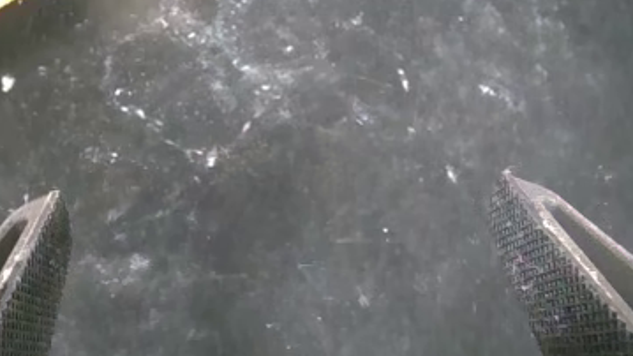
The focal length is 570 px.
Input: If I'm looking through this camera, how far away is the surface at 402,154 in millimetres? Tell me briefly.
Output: It's 270 mm away.
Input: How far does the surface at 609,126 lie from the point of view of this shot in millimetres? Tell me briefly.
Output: Looks like 313 mm.
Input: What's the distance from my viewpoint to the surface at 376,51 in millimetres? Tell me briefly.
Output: Its depth is about 286 mm.
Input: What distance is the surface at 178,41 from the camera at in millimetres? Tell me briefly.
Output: Maybe 257 mm.
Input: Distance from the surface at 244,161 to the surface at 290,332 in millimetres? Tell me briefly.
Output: ~75 mm
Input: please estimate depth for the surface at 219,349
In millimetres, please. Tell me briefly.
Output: The surface at 219,349 sits about 213 mm away.
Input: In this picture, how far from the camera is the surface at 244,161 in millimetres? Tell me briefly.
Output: Around 245 mm.
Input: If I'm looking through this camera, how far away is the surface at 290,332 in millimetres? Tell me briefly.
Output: Estimated at 225 mm.
